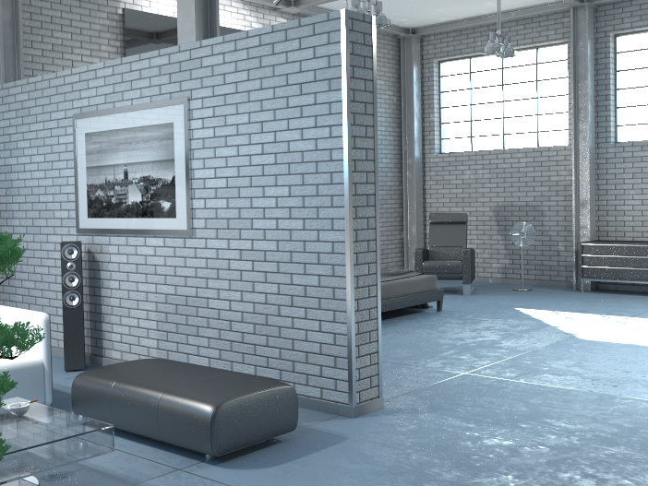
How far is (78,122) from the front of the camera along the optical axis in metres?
6.78

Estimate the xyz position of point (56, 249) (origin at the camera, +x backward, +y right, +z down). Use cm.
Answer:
(-713, -236, 6)

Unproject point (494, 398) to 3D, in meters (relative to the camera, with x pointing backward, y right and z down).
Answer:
(-5.50, 1.13, 1.03)

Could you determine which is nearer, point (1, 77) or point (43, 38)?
point (1, 77)

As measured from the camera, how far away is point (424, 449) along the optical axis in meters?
4.43

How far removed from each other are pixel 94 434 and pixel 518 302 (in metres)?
7.25

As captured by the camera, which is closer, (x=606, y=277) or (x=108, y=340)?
(x=108, y=340)

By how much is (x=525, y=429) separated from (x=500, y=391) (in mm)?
916

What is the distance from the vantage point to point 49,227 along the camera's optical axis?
719 centimetres

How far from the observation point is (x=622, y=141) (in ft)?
37.3

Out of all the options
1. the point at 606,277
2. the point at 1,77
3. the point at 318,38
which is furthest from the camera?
the point at 606,277

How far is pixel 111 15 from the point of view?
894 centimetres

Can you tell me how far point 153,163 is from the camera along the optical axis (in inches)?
243

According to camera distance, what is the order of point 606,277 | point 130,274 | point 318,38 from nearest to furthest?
point 318,38 → point 130,274 → point 606,277

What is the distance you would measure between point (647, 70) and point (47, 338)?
901 cm

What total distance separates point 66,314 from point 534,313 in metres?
5.26

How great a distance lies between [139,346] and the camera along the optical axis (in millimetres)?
6432

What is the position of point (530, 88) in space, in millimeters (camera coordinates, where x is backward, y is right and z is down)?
(-12221, 3054, -2300)

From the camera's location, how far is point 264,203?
5463 mm

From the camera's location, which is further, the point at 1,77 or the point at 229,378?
the point at 1,77

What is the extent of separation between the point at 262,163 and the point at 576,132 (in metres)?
7.15

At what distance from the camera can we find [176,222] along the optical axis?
6033mm

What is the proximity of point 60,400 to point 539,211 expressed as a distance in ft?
27.1
